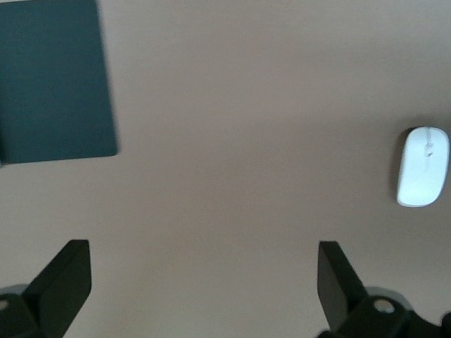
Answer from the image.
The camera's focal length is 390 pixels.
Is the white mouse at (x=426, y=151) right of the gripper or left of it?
Pretty sure it's right.
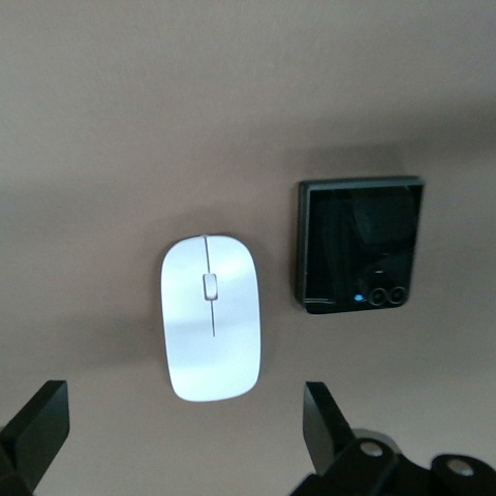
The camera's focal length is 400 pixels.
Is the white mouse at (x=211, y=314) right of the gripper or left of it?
Pretty sure it's right.
